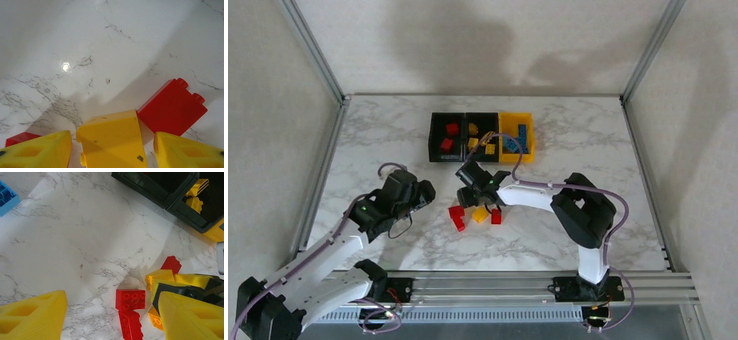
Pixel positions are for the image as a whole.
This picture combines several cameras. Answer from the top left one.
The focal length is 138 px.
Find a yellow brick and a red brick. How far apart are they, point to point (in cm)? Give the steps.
Yellow brick: at (107, 129), depth ≈ 8.6 cm
Red brick: at (171, 107), depth ≈ 9.7 cm
Gap across the image ≈ 4.7 cm
Depth gap = 9.7 - 8.6 = 1.1 cm
Distance = √(gap across the image² + depth gap²) = √(4.7² + 1.1²) = 4.8 cm
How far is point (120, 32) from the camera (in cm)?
11.9
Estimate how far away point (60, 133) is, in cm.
8.5
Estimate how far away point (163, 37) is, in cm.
11.4
